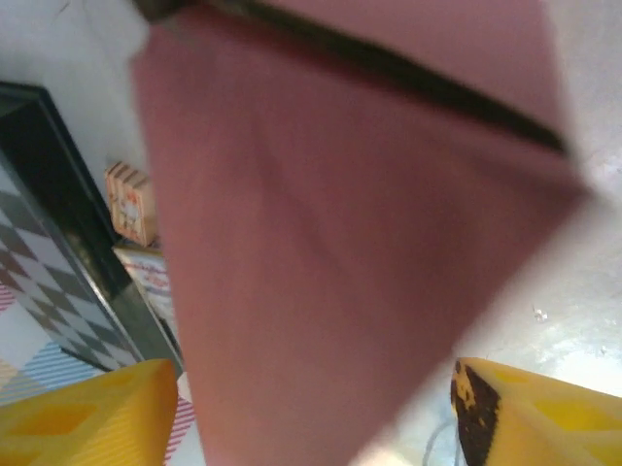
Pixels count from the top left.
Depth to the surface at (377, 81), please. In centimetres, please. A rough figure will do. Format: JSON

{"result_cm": 15}

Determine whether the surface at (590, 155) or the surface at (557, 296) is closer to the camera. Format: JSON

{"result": "surface at (590, 155)"}

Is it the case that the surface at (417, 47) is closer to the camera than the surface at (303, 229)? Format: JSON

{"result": true}

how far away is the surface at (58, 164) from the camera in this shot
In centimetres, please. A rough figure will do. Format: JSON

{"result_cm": 25}

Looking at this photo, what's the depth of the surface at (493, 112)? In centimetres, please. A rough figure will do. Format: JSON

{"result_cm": 14}

